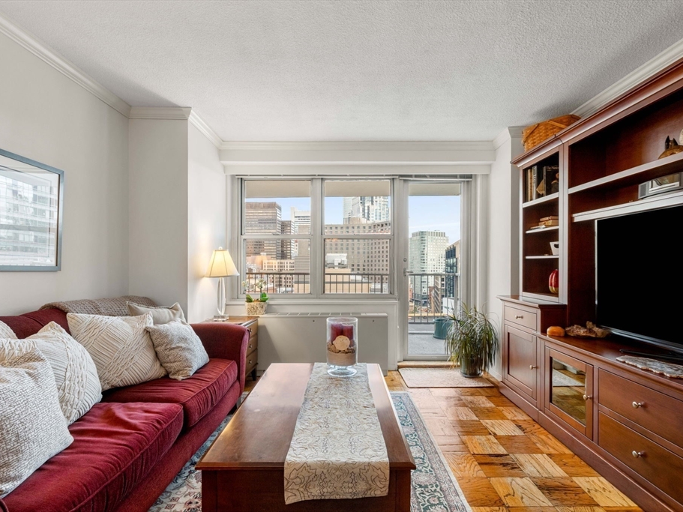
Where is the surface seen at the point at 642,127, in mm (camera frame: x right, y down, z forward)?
(1965, -839, 2506)

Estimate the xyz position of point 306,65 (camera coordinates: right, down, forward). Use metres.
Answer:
(-0.23, -1.25, 2.48)

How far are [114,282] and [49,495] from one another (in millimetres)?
2244

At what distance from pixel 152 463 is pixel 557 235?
131 inches

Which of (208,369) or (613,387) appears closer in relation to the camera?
(613,387)

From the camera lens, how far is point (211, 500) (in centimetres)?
125

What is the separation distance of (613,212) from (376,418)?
1.90 meters

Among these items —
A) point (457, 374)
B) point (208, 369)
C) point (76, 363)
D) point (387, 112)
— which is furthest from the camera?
point (457, 374)

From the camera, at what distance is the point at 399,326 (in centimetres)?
438

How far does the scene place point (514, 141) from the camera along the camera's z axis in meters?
3.65

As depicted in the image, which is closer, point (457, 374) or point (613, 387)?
point (613, 387)

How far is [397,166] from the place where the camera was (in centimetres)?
423

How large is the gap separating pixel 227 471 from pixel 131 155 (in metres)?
2.93

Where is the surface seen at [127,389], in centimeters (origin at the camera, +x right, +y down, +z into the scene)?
(-116, 72, 205)

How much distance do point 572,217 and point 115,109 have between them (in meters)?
3.60

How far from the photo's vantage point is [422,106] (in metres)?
3.14

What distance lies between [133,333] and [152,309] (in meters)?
0.50

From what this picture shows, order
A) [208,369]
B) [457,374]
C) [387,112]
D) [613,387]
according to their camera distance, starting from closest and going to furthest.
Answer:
[613,387]
[208,369]
[387,112]
[457,374]

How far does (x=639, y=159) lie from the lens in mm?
2528

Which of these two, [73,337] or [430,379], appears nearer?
[73,337]

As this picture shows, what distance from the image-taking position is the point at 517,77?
104 inches

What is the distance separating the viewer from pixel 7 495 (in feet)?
3.55

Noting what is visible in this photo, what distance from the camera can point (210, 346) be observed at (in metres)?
2.78
